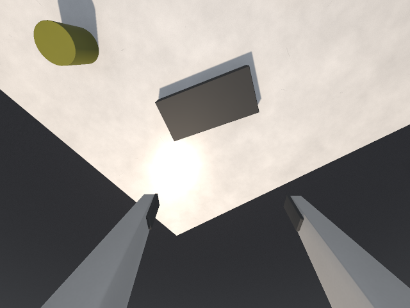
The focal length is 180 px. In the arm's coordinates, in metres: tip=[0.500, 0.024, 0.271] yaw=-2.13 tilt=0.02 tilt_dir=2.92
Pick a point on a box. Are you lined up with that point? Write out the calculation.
Box: pixel (209, 103)
Where the gripper would land: (212, 114)
Error right in the picture: about -0.004 m
Error up in the picture: about 0.015 m
Picture right, in the arm's axes = (cos(yaw), sin(yaw)) = (cos(-2.13), sin(-2.13)) = (-0.531, -0.848)
Picture up, in the arm's axes = (-sin(yaw), cos(yaw)) = (0.848, -0.531)
Move = error right * picture right + error up * picture up = -0.004 * (-0.531, -0.848) + 0.015 * (0.848, -0.531) = (0.015, -0.005) m
Target = tip + move = (0.500, 0.024) + (0.015, -0.005) = (0.515, 0.019) m
Distance to move = sqrt(0.015^2 + (-0.005)^2) = 0.016 m
Lined up (within 0.02 m)? 0.016 < 0.02, so yes
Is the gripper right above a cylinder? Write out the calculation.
Cylinder: pixel (65, 43)
Where the gripper would land: (212, 114)
Error right in the picture: about -0.175 m
Error up in the picture: about 0.091 m
Picture right, in the arm's axes = (cos(yaw), sin(yaw)) = (cos(-2.13), sin(-2.13)) = (-0.531, -0.848)
Picture up, in the arm's axes = (-sin(yaw), cos(yaw)) = (0.848, -0.531)
Move = error right * picture right + error up * picture up = -0.175 * (-0.531, -0.848) + 0.091 * (0.848, -0.531) = (0.170, 0.100) m
Target = tip + move = (0.500, 0.024) + (0.170, 0.100) = (0.670, 0.124) m
Distance to move = sqrt(0.170^2 + 0.100^2) = 0.197 m
Lined up (within 0.02 m)? 0.197 >= 0.02, so no
